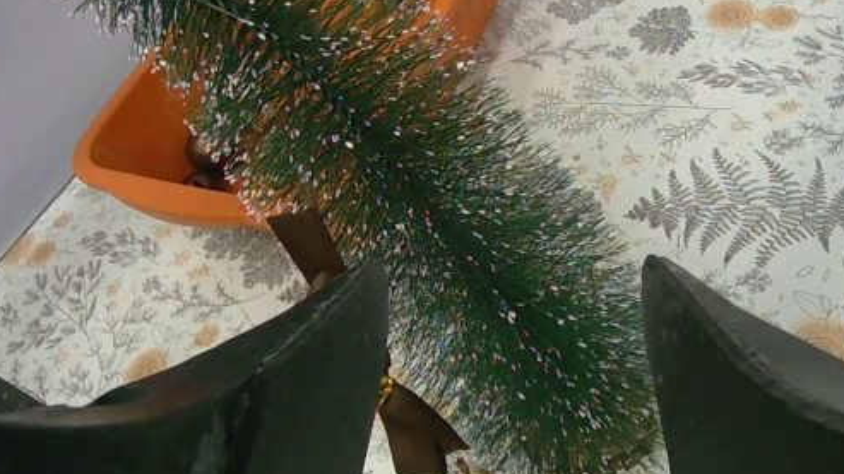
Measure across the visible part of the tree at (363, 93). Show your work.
True size: about 8.8 cm
Endpoints: (249, 201), (439, 22)
Size in pixels = sqrt((439 - 249)^2 + (201 - 22)^2) = 261 px
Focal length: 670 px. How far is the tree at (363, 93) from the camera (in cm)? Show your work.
Depth = focal length * true size / size in pixels = 670 * 8.8 / 261 = 22.6 cm
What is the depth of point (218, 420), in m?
0.067
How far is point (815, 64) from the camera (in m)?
0.534
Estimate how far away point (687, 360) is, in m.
0.110
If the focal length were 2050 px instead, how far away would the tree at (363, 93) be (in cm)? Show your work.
Depth = focal length * true size / size in pixels = 2050 * 8.8 / 261 = 69.1 cm
